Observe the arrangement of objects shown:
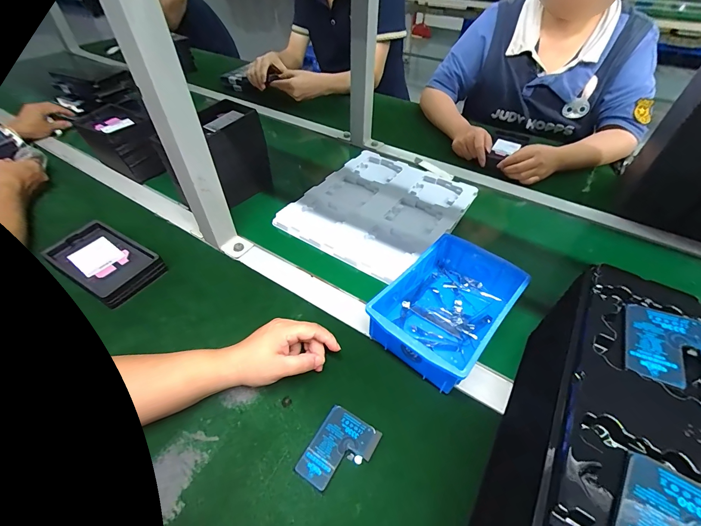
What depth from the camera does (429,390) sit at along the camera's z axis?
0.377 metres

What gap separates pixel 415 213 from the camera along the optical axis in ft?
1.997

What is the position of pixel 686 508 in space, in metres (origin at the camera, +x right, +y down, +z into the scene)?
(0.194, 0.142, 0.183)

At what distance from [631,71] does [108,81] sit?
132.4 centimetres

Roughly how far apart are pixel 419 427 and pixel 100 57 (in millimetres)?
1849

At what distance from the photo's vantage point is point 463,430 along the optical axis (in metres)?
0.345

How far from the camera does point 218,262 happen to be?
51.8 centimetres

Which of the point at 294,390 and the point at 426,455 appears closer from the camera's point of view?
the point at 426,455

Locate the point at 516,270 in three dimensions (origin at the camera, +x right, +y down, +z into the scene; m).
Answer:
(0.233, 0.011, 0.444)

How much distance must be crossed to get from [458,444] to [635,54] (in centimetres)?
92.3

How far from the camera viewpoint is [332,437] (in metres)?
0.335

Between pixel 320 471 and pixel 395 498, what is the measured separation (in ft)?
0.248

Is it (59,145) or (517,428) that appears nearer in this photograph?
(517,428)

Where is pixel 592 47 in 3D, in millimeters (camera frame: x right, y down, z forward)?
(561, -499, 733)

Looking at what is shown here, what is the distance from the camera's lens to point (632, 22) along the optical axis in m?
0.701

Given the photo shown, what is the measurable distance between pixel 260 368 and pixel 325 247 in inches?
9.97

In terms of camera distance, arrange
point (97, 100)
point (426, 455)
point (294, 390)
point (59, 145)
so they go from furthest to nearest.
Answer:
1. point (97, 100)
2. point (59, 145)
3. point (294, 390)
4. point (426, 455)

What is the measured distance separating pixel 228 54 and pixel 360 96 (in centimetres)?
107.7

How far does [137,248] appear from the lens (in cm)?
51.0

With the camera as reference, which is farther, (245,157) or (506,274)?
(245,157)

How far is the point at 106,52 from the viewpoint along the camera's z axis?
1.346 meters

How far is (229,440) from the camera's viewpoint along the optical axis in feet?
1.105

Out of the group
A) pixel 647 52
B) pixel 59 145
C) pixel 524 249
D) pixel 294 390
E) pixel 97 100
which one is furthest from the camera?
pixel 97 100
